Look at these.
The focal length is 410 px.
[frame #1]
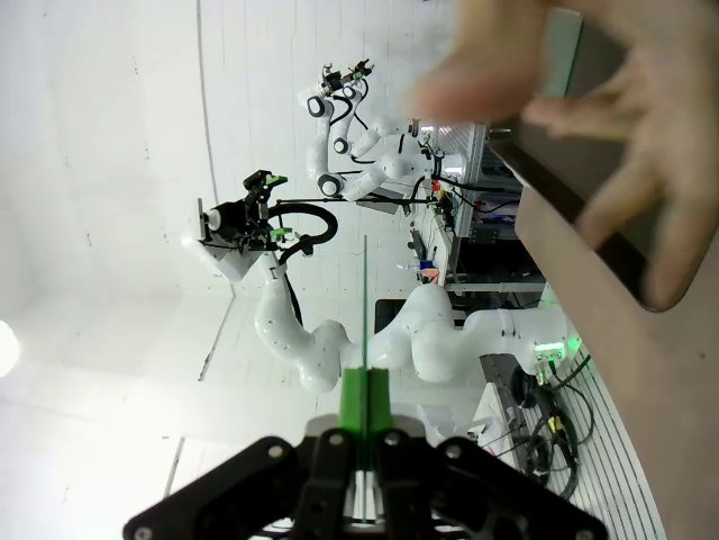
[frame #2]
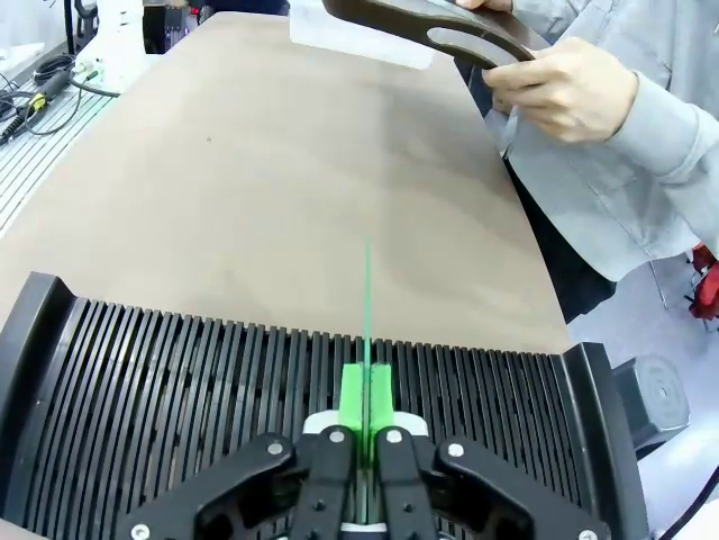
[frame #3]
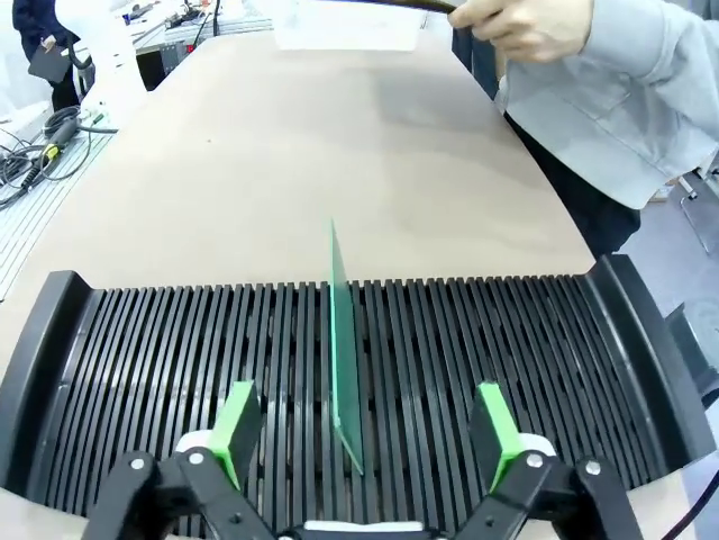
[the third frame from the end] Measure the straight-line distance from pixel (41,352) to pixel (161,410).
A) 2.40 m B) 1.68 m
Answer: B
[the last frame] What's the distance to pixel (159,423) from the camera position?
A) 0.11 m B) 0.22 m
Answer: B
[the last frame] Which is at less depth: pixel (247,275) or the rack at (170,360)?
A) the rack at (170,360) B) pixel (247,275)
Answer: A
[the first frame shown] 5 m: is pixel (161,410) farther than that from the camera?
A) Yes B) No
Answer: B
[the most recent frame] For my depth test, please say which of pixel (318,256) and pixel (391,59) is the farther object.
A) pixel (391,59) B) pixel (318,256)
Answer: A
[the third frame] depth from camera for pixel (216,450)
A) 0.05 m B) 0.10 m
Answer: B
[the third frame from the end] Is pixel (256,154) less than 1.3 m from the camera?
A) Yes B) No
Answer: B
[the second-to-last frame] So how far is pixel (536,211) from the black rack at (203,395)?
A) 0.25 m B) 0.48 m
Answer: B
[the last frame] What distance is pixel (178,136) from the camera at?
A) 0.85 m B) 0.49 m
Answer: B
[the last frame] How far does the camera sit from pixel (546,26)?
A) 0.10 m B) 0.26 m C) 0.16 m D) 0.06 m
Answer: B
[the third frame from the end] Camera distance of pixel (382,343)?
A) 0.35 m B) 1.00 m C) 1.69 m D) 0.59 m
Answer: B
